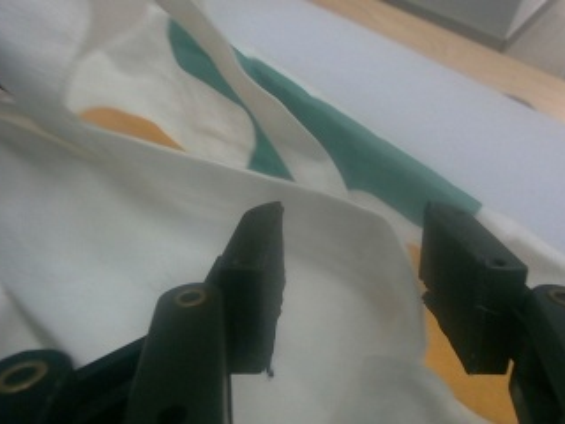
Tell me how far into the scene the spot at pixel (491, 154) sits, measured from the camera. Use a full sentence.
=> The distance between the lens and the spot at pixel (491, 154) is 26.7 centimeters.
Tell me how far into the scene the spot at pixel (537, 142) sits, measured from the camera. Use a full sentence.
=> The distance between the lens and the spot at pixel (537, 142) is 27.3 centimeters.
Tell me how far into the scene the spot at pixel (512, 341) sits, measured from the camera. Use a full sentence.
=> The distance between the lens and the spot at pixel (512, 341) is 6.9 centimeters.
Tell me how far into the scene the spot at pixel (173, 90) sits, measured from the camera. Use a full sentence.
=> The distance between the lens and the spot at pixel (173, 90) is 28.4 centimeters.
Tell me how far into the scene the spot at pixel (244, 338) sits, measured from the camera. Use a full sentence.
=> The distance between the lens and the spot at pixel (244, 338) is 7.5 centimeters.
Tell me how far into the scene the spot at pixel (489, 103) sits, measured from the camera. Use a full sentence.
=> The distance between the lens and the spot at pixel (489, 103) is 30.1 centimeters.
